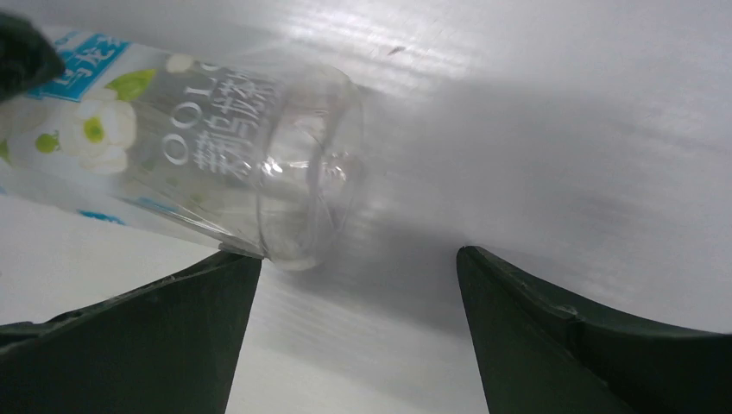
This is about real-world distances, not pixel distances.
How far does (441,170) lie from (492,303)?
5.6 cm

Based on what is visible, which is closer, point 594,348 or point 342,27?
point 594,348

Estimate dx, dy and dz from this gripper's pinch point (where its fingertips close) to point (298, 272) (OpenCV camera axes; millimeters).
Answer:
(-27, 13, 21)

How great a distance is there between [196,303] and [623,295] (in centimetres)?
15.3

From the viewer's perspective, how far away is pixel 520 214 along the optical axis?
0.473 feet

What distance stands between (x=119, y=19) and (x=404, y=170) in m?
0.138

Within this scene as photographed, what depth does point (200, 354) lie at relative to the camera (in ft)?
0.324

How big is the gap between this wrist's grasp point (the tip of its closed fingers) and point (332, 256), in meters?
0.020

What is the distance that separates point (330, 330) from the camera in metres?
0.175

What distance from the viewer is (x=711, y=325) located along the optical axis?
5.51 inches

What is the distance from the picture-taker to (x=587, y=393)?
2.56 inches

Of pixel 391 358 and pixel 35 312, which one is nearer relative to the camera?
pixel 391 358

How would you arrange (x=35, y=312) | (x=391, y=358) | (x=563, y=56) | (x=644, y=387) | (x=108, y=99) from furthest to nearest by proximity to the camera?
(x=35, y=312)
(x=391, y=358)
(x=563, y=56)
(x=108, y=99)
(x=644, y=387)

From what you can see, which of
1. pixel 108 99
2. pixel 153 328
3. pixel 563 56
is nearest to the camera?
pixel 153 328

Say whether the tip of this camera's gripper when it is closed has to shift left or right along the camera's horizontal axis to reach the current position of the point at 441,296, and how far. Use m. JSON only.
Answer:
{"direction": "right", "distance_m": 0.036}

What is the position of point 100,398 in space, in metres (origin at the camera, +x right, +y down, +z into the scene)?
(-0.045, 0.033, 0.063)

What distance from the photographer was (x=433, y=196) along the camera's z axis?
0.149m

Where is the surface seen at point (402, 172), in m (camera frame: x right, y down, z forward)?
(0.016, -0.013, 0.150)

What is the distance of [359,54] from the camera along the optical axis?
142 millimetres

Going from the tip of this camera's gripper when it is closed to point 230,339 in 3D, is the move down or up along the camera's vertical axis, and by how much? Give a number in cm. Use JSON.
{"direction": "down", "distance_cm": 2.5}

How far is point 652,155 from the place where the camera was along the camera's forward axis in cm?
13.0

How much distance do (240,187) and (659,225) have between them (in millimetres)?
148

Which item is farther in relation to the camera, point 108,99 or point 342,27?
point 342,27

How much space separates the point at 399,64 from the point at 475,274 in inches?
3.22

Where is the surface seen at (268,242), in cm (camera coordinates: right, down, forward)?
(-3.0, 1.2, 11.7)

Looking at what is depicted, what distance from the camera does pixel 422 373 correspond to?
0.171 m

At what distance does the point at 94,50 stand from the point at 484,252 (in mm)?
141
